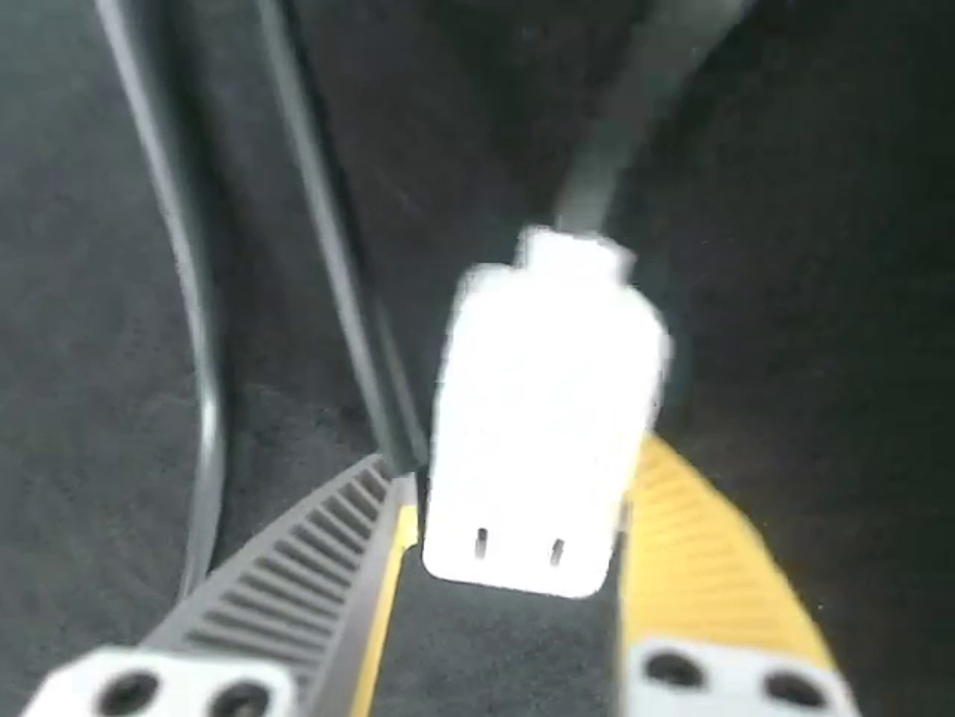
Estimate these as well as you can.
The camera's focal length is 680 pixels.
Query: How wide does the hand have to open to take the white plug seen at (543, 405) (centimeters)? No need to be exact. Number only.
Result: 3
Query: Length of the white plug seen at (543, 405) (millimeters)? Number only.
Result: 54
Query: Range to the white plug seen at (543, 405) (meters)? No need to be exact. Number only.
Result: 0.09
